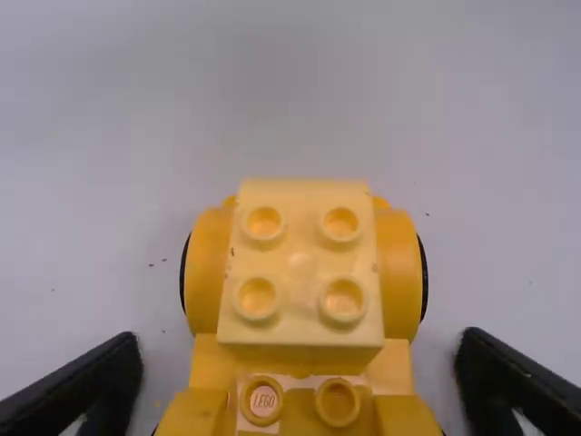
How long would a straight line from the surface at (245, 152) to the surface at (351, 131) be?

Approx. 44 mm

Figure out whether the surface at (150, 404) or the surface at (245, 152) is nearer the camera.

The surface at (150, 404)

Looking from the camera, how much further away is the surface at (91, 49) than the surface at (351, 131)?

Approx. 33 mm

Along the viewing direction, how far away is the surface at (194, 402)?

Approx. 72 mm

